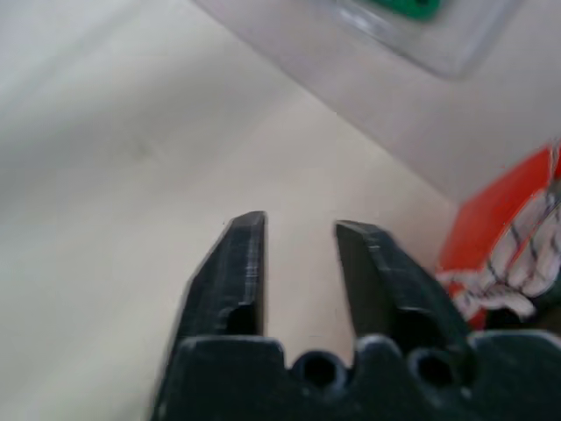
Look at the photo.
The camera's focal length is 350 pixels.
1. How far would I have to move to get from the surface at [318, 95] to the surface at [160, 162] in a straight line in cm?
Around 11.7 centimeters.
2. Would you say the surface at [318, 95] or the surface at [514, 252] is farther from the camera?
The surface at [318, 95].
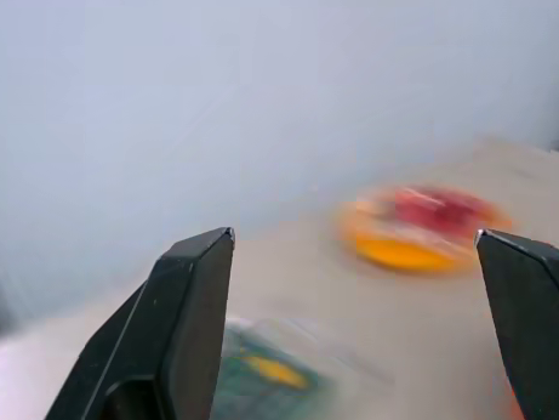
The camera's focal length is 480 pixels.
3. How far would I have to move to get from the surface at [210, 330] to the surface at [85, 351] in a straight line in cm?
Around 2.0 centimeters.
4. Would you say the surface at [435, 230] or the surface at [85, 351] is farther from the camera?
The surface at [435, 230].
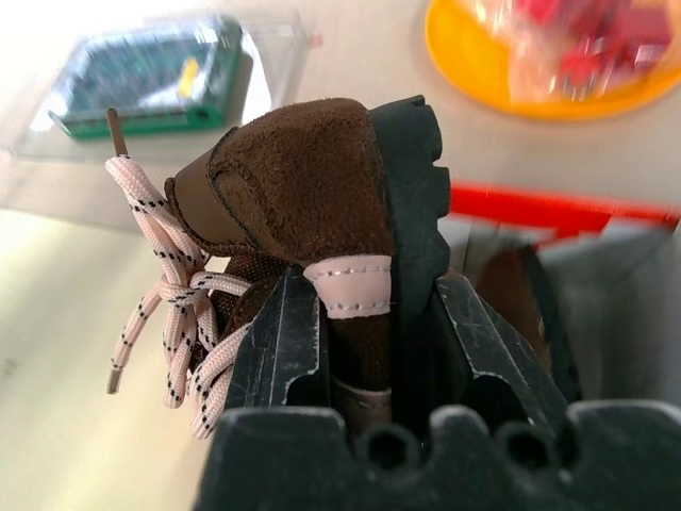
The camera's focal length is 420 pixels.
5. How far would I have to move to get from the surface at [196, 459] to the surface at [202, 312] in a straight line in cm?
Around 14.4 centimeters.
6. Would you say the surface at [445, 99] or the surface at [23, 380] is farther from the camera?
The surface at [445, 99].
